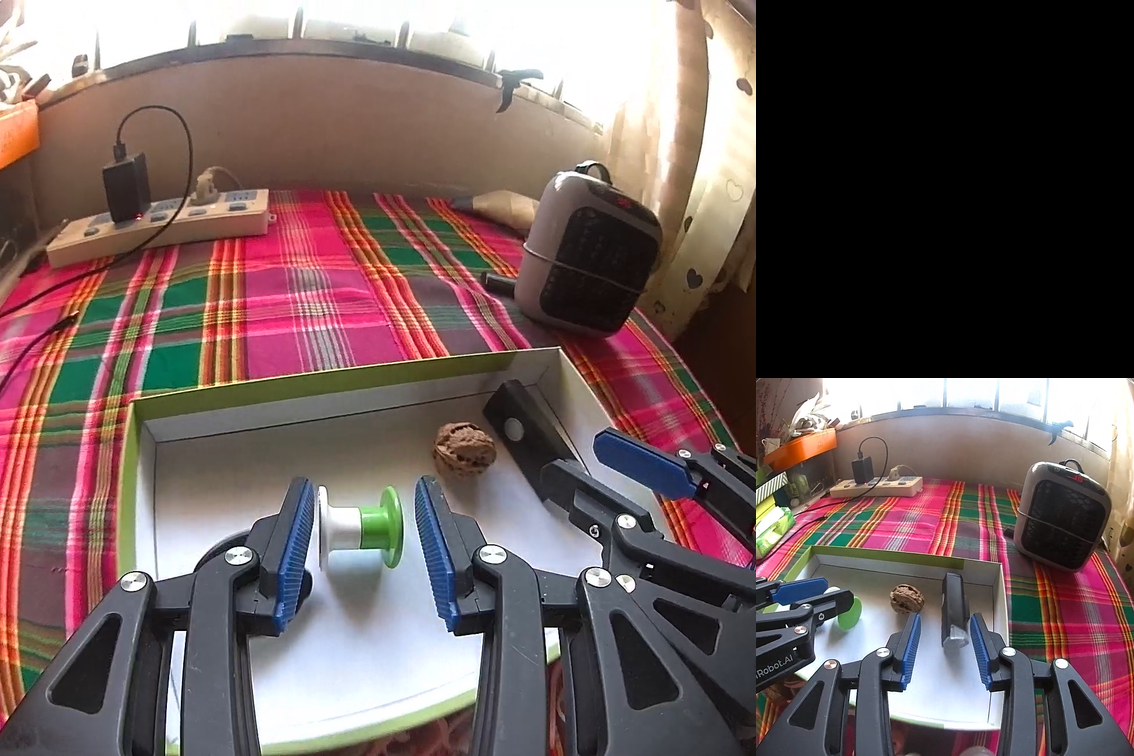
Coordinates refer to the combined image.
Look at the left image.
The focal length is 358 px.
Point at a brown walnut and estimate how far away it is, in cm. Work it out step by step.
Location: (465, 451)
Endpoints: (464, 421), (464, 476)
Apparent span = 476 - 421 = 55 px
Physical span ~ 2.5 cm
Distance from the camera = focal length * physical span / apparent span = 358 * 2.5 / 55 = 16.3 cm
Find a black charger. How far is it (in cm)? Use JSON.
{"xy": [159, 227], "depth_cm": 27.5}
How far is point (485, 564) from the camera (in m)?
0.07
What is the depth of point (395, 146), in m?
0.41
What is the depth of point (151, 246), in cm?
28.6
